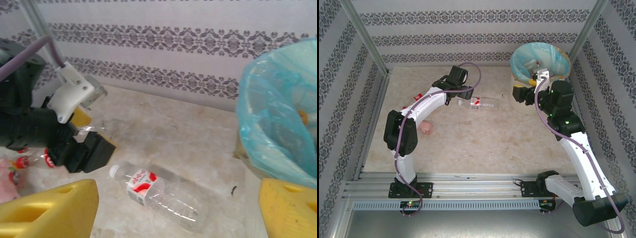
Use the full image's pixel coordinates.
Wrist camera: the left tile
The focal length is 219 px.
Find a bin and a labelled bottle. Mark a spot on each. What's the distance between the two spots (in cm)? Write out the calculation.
Bin: at (261, 108), depth ≈ 19.9 cm
Labelled bottle: at (160, 191), depth ≈ 42.3 cm
Gap across the image ≈ 19.6 cm
Depth gap = 42.3 − 19.9 = 22.4 cm
Total distance = √(gap across the image² + depth gap²) = √(19.6² + 22.4²) = 29.8 cm
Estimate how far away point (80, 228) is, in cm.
7.9
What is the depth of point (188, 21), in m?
0.543
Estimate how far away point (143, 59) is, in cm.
68.6
